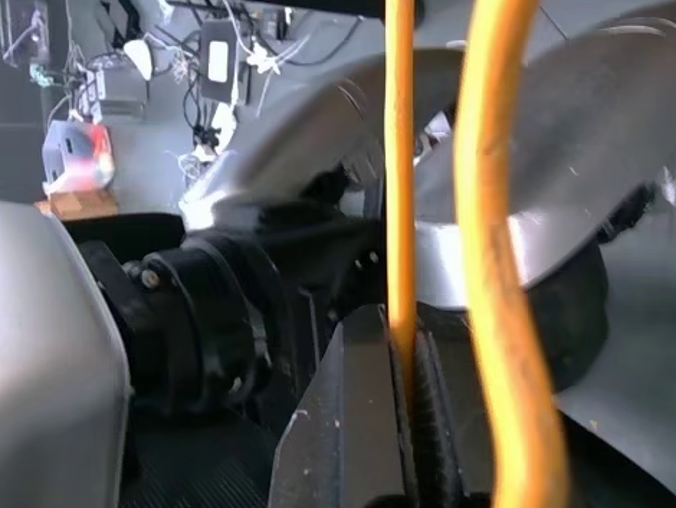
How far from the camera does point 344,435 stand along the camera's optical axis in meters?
0.065

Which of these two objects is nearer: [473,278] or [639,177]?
[473,278]

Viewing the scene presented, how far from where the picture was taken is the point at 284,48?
50.96 inches

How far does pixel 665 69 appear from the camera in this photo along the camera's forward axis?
0.261 meters

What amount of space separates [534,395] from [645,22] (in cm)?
29.4

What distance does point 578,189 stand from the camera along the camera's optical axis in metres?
0.224

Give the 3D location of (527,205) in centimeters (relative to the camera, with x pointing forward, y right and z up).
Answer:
(21.8, 7.3, 1.9)

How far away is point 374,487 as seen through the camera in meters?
0.059

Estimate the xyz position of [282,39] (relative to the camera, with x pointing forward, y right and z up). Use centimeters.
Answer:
(129.4, -12.5, 48.5)

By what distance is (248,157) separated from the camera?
0.363m

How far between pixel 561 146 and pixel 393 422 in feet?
0.646

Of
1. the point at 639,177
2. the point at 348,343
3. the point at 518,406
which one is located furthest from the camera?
the point at 639,177

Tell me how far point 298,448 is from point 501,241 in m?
0.034

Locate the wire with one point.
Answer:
(507,285)

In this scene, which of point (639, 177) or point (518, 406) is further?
point (639, 177)

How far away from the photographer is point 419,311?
0.278 ft

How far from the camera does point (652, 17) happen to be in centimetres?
28.5
